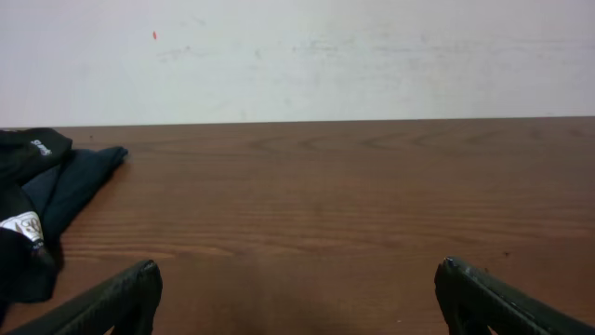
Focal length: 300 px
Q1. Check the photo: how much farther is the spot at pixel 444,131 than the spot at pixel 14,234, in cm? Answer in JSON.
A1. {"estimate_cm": 30.5}

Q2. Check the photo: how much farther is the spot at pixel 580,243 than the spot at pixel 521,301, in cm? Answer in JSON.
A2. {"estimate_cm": 27.2}

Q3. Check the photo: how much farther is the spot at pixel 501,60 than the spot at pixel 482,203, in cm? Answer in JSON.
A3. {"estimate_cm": 18.9}

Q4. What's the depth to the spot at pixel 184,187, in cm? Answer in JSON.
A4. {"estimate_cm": 42.5}

